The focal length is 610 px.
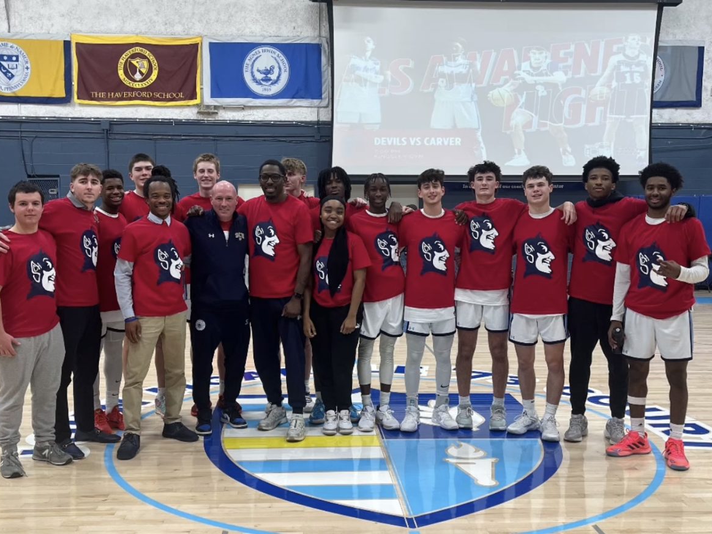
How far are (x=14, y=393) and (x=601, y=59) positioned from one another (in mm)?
10157

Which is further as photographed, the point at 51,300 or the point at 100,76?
the point at 100,76

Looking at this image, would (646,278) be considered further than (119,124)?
No

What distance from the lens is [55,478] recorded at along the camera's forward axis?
121 inches

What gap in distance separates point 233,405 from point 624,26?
9.58 meters

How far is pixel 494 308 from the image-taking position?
3.64 metres

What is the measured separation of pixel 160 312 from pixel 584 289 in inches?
94.5

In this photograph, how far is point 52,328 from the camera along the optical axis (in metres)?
3.08

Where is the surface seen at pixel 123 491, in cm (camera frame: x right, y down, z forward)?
(-112, 108, 292)

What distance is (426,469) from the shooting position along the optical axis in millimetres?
3168

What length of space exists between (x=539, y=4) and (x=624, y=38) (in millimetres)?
1548

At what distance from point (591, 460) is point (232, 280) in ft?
7.40

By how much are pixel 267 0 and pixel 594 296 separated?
8.71m

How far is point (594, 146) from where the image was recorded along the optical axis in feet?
34.2

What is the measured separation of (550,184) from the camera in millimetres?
3545

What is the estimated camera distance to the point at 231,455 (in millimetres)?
3378

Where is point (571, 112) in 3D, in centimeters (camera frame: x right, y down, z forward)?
(366, -262, 1037)

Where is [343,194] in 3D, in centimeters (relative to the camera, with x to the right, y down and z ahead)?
(-8, -45, 379)

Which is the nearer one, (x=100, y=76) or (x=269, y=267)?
(x=269, y=267)

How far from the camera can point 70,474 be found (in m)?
3.11

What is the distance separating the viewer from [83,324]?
10.8 feet
